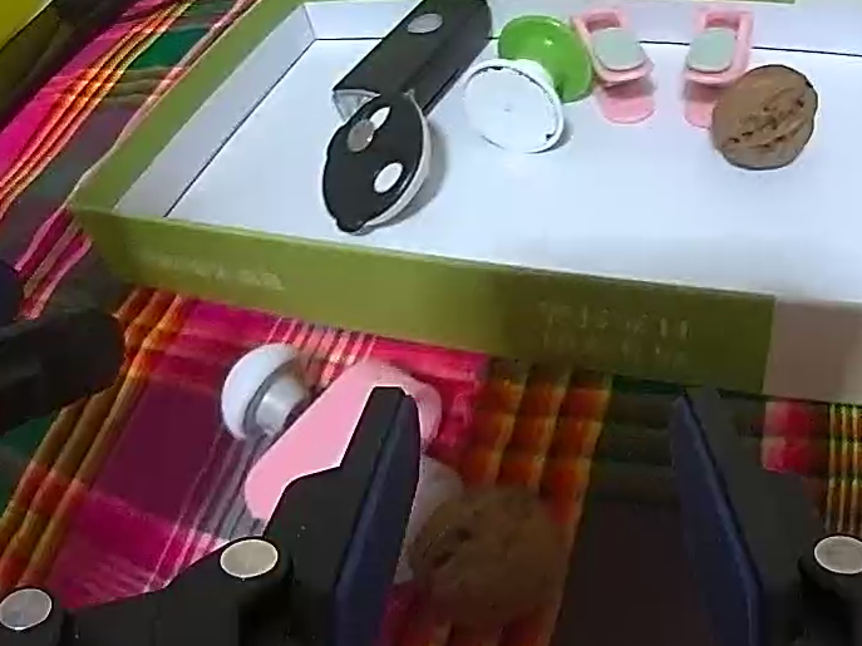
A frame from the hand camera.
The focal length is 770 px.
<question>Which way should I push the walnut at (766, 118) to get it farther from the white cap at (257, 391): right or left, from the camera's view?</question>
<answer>right</answer>
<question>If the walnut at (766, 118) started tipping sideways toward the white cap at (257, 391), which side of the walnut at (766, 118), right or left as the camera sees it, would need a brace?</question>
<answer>left</answer>
